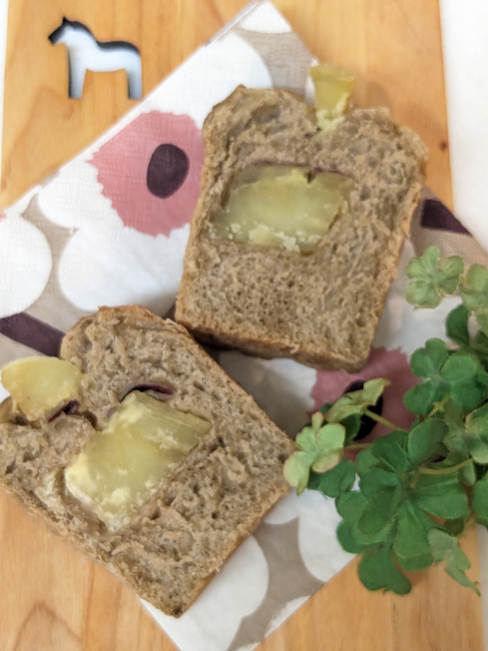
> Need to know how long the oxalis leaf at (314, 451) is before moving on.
33 millimeters
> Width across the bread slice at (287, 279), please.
98 millimeters
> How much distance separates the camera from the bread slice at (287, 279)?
361 millimeters
